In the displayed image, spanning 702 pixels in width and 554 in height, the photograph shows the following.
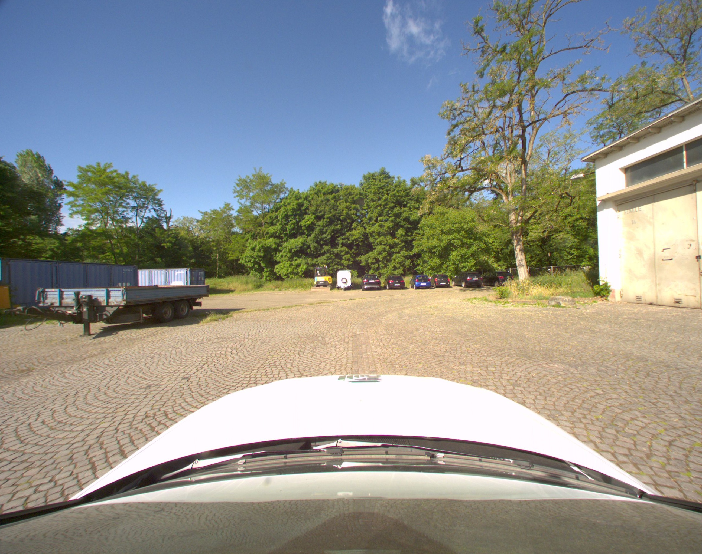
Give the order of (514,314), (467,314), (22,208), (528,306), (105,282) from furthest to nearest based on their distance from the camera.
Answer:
(22,208), (105,282), (528,306), (467,314), (514,314)

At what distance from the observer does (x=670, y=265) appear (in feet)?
26.4

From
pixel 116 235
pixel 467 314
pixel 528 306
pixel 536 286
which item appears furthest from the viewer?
pixel 116 235

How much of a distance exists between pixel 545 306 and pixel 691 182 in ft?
16.7

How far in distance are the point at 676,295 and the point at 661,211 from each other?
261cm

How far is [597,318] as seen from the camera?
22.9ft

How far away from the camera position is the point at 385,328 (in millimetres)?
7461

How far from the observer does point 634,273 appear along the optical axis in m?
9.14

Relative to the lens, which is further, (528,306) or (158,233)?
(158,233)

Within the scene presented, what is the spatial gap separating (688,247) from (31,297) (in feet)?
83.7

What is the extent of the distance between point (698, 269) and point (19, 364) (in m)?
16.6

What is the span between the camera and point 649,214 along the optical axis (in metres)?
8.59

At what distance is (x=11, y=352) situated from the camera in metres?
6.09

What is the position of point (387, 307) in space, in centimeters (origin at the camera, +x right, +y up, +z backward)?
(147, -149, -1220)

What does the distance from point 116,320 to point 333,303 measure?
9388 mm

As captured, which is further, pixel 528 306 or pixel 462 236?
pixel 462 236

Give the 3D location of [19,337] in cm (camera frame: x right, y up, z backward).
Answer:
(-987, -179, -771)

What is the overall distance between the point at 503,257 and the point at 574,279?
1504 inches

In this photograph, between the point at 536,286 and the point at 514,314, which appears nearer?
the point at 514,314

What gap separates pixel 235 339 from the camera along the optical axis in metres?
6.79

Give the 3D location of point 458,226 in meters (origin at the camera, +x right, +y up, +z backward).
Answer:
(12.55, 5.94, -32.16)

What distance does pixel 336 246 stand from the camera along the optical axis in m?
41.8

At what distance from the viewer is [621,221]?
9507 mm
